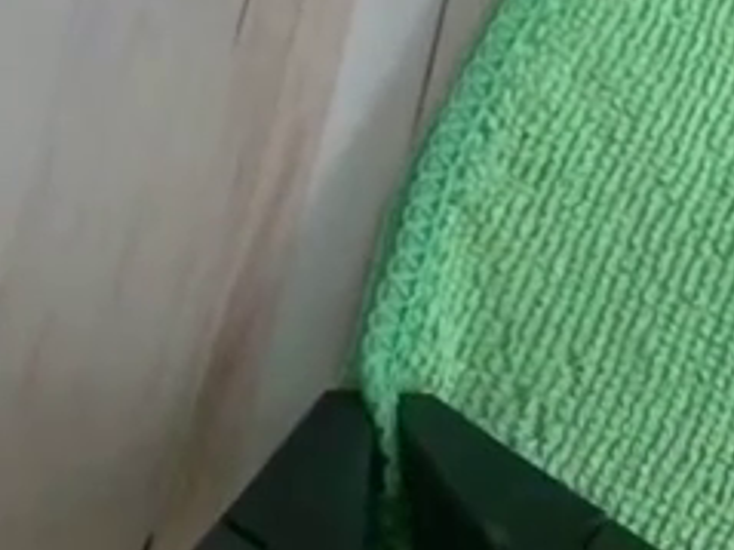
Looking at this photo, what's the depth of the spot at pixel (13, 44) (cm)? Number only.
10.2
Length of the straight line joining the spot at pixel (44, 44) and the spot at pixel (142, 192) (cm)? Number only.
1.9
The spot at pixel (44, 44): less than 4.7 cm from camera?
Nope
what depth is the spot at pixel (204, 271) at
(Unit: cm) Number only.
10.4
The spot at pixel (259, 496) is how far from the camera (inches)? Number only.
3.1
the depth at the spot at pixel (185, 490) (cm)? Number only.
10.0
